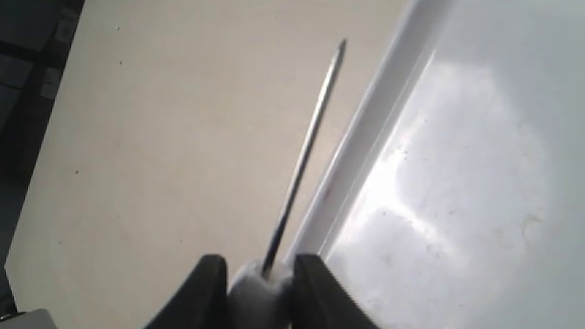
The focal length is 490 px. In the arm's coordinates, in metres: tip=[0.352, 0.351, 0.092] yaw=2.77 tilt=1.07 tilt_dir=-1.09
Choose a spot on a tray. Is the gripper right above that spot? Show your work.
Tray: at (446, 219)
Where the gripper would land: (261, 289)
Gap right in the image ≈ -0.015 m, ignoring height (the point only appears right of the landing spot because of the viewpoint)
Gap up in the image ≈ 0.028 m
Image right, in the arm's axes = (cos(yaw), sin(yaw)) = (cos(2.77), sin(2.77)) = (-0.932, 0.363)
Image up, in the arm's axes = (-sin(yaw), cos(yaw)) = (-0.363, -0.932)
Move = gap right × image right + gap up × image up = -0.015 × (-0.932, 0.363) + 0.028 × (-0.363, -0.932) = (0.004, -0.032) m
New position = tip + move = (0.352, 0.351) + (0.004, -0.032) = (0.356, 0.319) m
Distance to move = √(0.004² + (-0.032)²) = 0.032 m
Lined up (within 0.02 m)? 0.032 ≥ 0.02, so no
